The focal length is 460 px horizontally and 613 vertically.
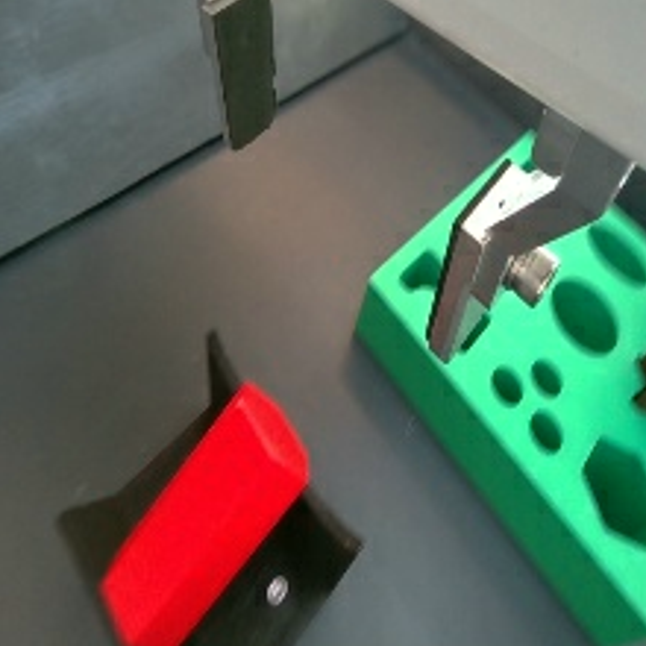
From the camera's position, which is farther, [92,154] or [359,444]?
[92,154]

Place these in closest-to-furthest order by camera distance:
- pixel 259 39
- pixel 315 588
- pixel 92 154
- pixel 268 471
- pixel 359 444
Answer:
pixel 259 39 < pixel 268 471 < pixel 315 588 < pixel 359 444 < pixel 92 154

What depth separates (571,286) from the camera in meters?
0.367

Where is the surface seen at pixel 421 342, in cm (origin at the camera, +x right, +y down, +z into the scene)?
(6.6, 1.0, 31.1)

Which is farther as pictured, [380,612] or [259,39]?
[380,612]

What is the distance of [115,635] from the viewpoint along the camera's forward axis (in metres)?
0.223

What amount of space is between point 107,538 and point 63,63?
0.896ft

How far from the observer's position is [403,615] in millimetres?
284

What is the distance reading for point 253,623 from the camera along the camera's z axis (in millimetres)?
262

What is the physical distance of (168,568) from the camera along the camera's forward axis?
0.705 feet

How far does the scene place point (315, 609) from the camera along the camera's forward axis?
0.271 m

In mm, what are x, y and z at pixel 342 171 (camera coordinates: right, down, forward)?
(18, -110, 441)

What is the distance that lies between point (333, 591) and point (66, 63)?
352 millimetres

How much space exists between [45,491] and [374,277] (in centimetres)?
23.6

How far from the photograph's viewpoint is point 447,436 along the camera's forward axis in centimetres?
32.8

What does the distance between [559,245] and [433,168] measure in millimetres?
141

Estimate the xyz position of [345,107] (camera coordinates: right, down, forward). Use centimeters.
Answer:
(2.4, -17.4, 48.5)

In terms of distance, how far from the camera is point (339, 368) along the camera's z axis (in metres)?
0.350

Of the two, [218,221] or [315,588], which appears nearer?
[315,588]

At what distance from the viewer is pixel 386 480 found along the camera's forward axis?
31.9 centimetres

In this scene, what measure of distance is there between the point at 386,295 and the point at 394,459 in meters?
0.087

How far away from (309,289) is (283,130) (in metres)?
0.148

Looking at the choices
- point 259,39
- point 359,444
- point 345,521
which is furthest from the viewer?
point 359,444
